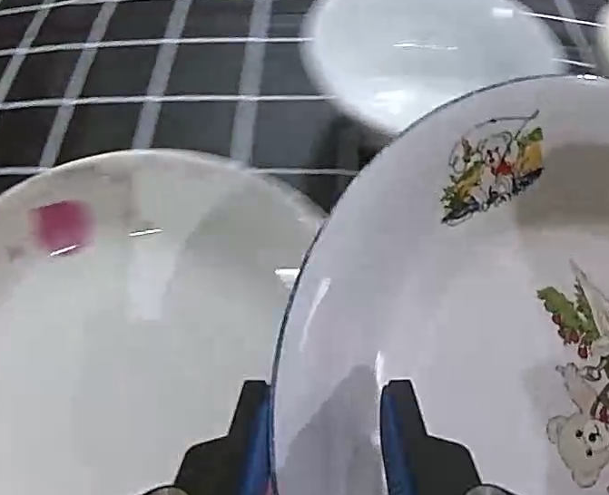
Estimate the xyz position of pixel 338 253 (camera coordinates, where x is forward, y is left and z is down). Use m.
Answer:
(0.123, -0.008, 0.001)

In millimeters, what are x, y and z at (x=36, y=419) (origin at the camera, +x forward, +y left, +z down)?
(188, 103, 65)

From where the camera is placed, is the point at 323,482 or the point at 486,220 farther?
the point at 486,220

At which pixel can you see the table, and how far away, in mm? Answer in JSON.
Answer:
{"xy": [97, 22], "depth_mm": 315}

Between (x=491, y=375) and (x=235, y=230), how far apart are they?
0.11 m

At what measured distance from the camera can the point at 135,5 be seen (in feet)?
1.05

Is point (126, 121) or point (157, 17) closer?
point (126, 121)

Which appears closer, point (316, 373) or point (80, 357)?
point (316, 373)

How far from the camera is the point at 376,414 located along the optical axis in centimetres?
12.6

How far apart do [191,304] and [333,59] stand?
12.0 centimetres

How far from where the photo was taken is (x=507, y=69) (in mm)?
249

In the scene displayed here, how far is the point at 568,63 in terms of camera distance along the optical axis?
299 millimetres

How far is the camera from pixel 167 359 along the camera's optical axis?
0.672 feet

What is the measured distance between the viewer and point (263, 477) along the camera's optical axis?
93mm

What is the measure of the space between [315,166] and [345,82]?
0.04 metres

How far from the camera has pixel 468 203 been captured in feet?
0.47

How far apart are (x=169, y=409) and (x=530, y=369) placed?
0.13m

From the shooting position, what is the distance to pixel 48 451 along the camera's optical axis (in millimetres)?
185
